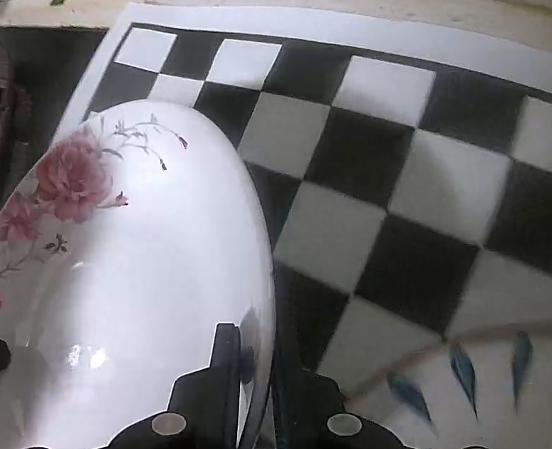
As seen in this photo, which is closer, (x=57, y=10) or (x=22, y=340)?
(x=22, y=340)

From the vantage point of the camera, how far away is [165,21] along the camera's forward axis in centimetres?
28.3

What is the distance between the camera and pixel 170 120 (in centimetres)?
16.4

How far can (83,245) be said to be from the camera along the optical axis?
0.194 m

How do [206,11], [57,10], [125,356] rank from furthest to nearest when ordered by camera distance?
[57,10]
[206,11]
[125,356]

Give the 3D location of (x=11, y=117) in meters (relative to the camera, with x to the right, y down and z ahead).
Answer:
(-0.208, -0.085, 0.295)

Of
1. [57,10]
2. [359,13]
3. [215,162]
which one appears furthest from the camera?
[57,10]

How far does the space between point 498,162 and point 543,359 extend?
0.083 m

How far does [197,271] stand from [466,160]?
120 mm

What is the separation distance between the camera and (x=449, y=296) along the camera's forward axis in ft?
0.555

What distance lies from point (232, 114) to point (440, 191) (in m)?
0.122

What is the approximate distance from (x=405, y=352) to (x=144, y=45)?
0.262 meters

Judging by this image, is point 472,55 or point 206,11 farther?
point 206,11

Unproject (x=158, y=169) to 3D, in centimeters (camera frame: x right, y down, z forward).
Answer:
(-4.7, -2.2, 17.3)

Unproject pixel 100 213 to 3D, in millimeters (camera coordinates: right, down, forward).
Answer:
(-81, -5, 191)

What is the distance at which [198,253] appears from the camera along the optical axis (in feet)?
0.524

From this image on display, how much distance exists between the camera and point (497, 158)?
0.167 meters

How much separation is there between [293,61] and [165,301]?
14.2cm

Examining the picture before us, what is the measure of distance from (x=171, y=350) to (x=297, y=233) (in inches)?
3.21

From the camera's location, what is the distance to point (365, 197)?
0.195 m

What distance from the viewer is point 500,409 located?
150mm

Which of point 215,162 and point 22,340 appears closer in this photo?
point 215,162

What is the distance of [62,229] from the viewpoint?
0.199 metres
